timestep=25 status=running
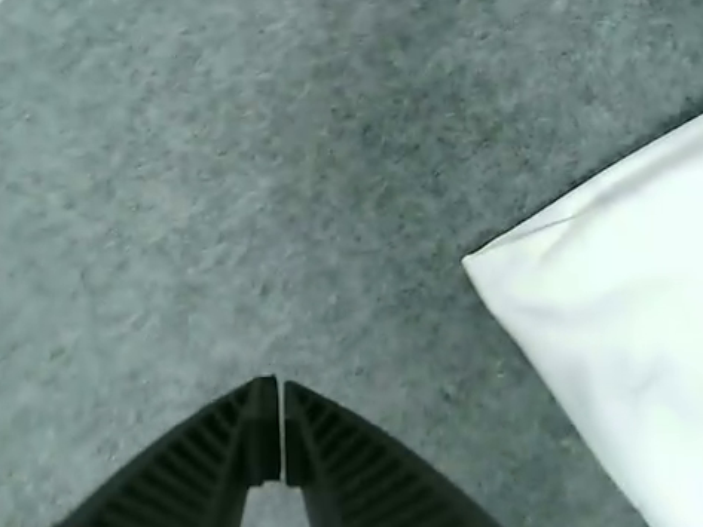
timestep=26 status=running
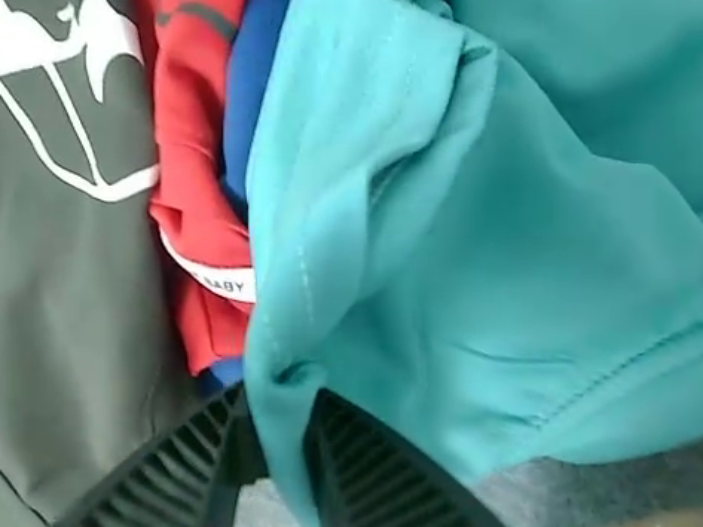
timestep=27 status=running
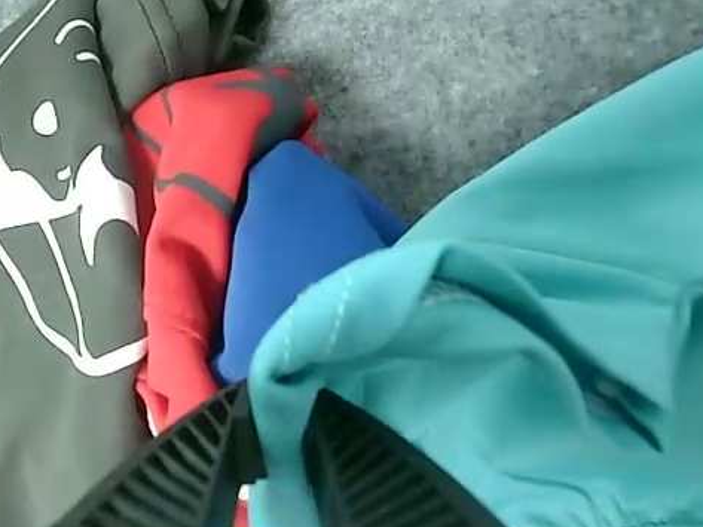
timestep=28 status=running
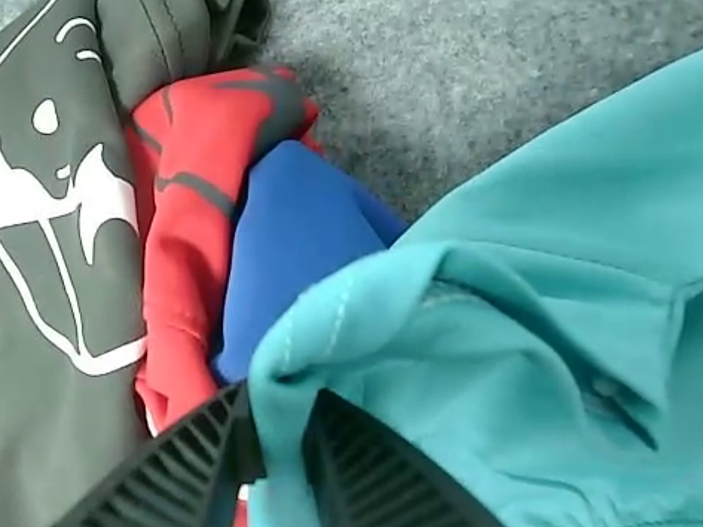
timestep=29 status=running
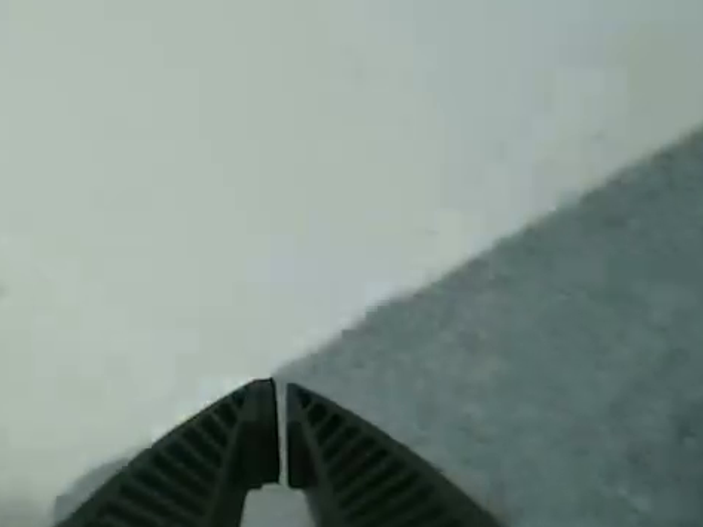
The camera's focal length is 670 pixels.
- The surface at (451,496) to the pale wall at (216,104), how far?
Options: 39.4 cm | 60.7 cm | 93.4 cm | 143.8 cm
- 39.4 cm
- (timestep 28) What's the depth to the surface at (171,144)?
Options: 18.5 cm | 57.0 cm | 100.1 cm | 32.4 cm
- 18.5 cm
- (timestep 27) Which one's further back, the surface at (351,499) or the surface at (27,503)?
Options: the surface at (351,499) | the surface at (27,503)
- the surface at (27,503)
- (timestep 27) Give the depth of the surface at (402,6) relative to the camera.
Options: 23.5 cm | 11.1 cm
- 23.5 cm
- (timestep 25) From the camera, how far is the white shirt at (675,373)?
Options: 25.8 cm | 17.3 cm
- 25.8 cm
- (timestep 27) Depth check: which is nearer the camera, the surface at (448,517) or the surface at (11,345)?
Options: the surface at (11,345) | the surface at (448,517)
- the surface at (448,517)
